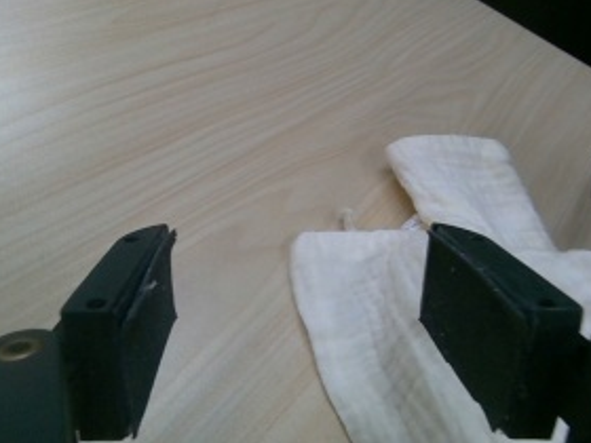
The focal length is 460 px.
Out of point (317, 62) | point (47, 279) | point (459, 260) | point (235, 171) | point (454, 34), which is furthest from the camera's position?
point (454, 34)

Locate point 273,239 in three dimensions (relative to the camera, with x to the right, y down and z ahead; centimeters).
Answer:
(-1.1, 0.8, 21.4)

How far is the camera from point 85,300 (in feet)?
0.218

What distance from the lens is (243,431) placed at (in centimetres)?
15.6

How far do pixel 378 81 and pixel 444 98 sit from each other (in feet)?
0.174

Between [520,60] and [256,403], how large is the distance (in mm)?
411

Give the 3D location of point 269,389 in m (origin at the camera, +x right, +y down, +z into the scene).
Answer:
(-0.010, 0.062, 0.168)

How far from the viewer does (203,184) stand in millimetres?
221

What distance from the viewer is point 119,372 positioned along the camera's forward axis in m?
0.066

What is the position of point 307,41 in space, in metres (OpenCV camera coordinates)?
(0.008, -0.133, 0.341)

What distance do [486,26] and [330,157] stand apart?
0.304 m

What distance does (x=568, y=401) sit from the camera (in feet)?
0.247

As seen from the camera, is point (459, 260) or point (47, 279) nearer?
point (459, 260)

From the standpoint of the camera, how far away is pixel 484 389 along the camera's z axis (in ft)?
0.281

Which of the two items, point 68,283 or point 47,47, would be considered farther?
point 47,47

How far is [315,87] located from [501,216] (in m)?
0.139

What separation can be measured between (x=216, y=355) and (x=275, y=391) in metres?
0.026

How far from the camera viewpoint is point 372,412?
175 millimetres

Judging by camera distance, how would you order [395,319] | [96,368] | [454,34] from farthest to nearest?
[454,34], [395,319], [96,368]

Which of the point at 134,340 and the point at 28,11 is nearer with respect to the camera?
the point at 134,340

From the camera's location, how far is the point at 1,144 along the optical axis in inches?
7.73

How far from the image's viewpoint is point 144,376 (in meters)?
0.076

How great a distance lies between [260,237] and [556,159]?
0.246 meters
